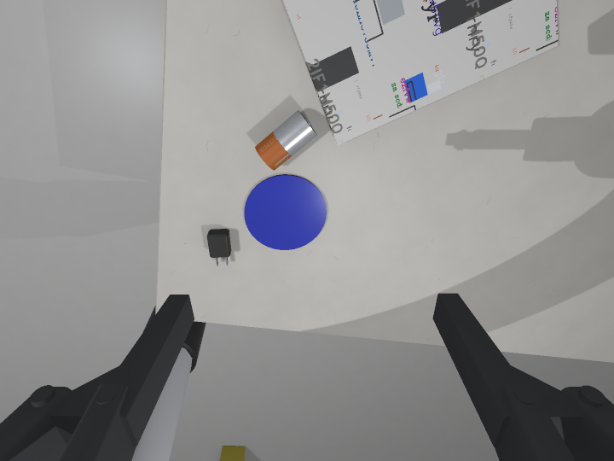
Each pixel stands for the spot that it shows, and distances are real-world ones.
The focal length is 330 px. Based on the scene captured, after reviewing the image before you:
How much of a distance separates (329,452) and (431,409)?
0.601 m

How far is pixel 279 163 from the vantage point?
35.8 cm

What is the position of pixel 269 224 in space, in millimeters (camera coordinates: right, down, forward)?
(-47, -8, 418)

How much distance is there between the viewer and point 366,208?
16.77 inches

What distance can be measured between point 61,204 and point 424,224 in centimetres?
108.6

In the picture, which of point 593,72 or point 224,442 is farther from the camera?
point 224,442

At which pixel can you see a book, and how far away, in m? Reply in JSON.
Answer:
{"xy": [410, 51], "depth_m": 0.332}

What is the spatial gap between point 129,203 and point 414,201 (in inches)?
36.75

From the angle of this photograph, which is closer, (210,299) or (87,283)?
(210,299)

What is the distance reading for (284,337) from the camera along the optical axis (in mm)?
1375

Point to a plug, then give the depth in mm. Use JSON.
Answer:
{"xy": [219, 244], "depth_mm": 408}

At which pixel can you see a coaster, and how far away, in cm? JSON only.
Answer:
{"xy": [285, 212], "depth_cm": 41.2}

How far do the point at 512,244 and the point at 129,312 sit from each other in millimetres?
1259

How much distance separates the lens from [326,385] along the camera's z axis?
1541mm

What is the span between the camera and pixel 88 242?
1.091 meters

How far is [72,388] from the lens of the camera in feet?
4.554

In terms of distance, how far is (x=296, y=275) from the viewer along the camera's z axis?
0.464m

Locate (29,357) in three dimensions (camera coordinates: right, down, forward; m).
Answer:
(-1.083, 0.494, 1.289)

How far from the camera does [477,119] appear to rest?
38.7cm

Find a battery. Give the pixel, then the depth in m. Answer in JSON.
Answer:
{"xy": [286, 140], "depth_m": 0.343}

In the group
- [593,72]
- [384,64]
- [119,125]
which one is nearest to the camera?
[384,64]
